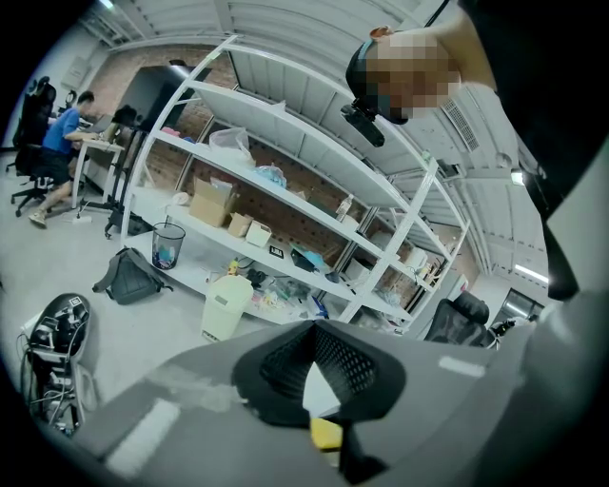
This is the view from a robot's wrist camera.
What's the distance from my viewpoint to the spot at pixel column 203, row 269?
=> 96.7 centimetres
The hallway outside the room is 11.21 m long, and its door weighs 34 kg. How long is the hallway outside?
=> 11.21 m
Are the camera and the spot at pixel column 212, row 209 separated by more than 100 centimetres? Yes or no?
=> no
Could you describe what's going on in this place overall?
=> This is a fisheye view of a workspace with a brick wall, a pale ceiling and a big shelving unit holding boxes, bags and assorted items. Someone sits working at a desk on the left, while another person with a blurred face leans in at the upper right. A backpack, bins and office chairs are also around the room.
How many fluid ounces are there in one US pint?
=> There are 16 US fluid ounces in one US pint.
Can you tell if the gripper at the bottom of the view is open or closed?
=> It's hard to tell from this view.
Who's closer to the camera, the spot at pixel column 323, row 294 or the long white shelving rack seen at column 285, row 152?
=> the long white shelving rack seen at column 285, row 152
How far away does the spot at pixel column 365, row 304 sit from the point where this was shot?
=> 110.4 centimetres
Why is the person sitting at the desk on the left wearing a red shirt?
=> The shirt is actually blue.
